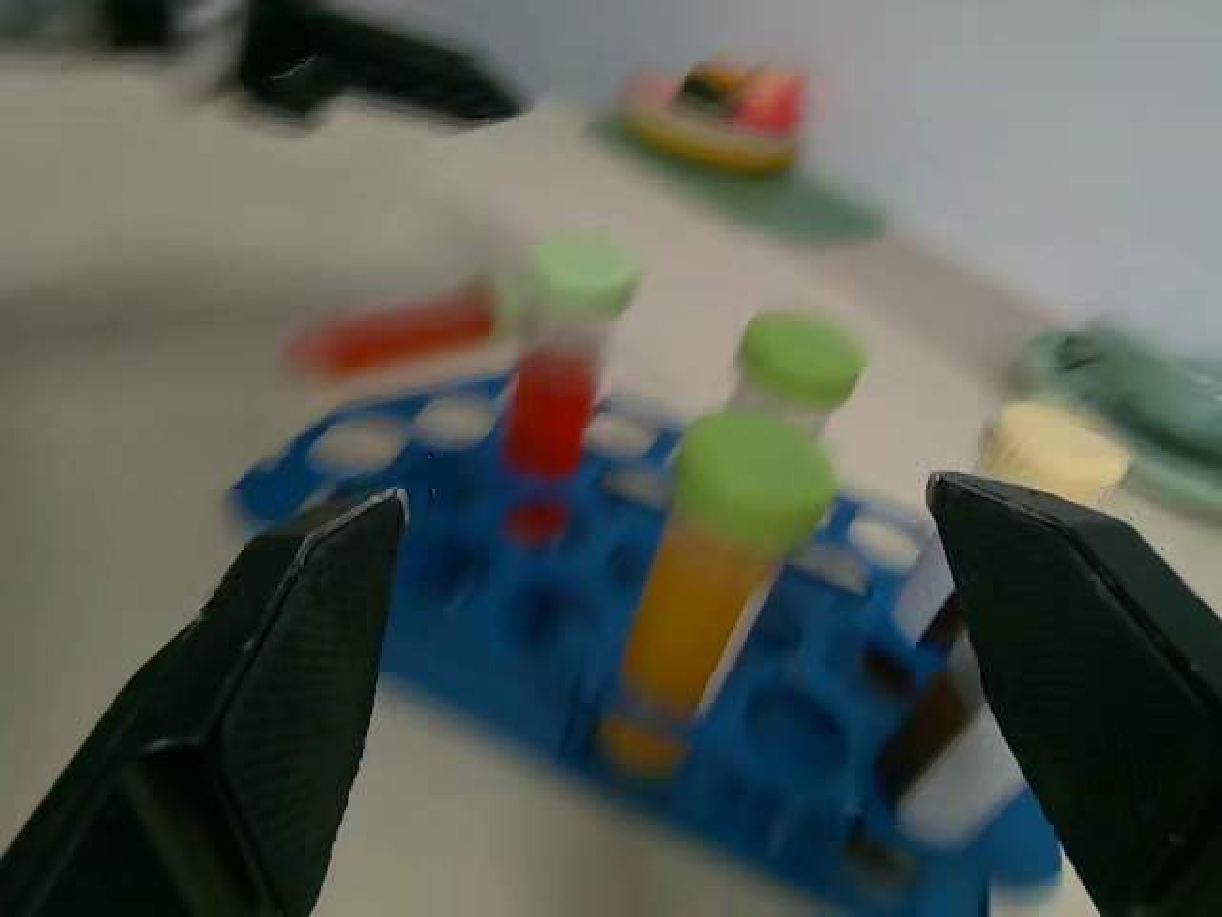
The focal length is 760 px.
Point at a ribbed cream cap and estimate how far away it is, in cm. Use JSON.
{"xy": [1037, 447], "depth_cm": 18.5}
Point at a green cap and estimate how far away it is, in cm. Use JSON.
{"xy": [753, 478], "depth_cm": 15.5}
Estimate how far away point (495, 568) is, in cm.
22.1
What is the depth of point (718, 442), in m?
0.16
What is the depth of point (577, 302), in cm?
21.3
